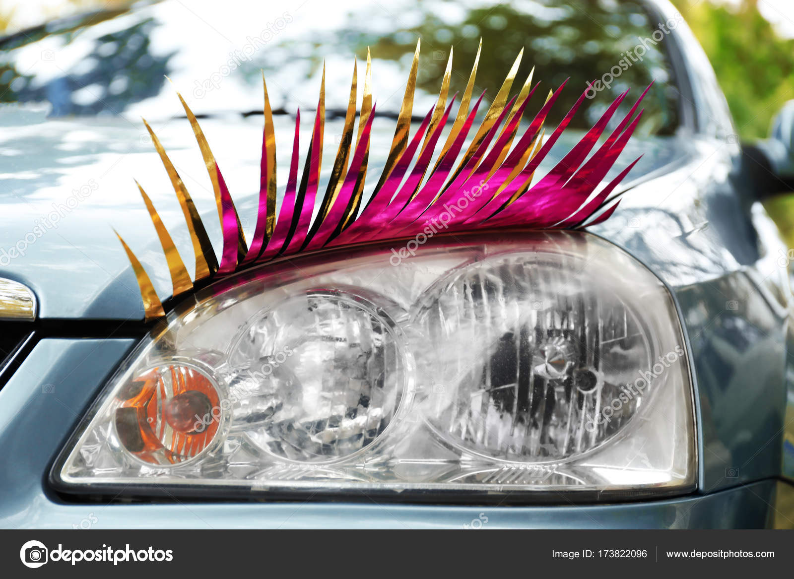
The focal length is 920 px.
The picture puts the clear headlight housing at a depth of 67.5 centimetres.
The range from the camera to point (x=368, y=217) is 66.4 centimetres.
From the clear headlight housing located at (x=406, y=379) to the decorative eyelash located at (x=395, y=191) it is 13.7 centimetres.
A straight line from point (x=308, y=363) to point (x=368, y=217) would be 11.4 centimetres long.
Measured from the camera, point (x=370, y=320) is 67.7 centimetres away.
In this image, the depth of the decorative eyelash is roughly 66.4 centimetres.
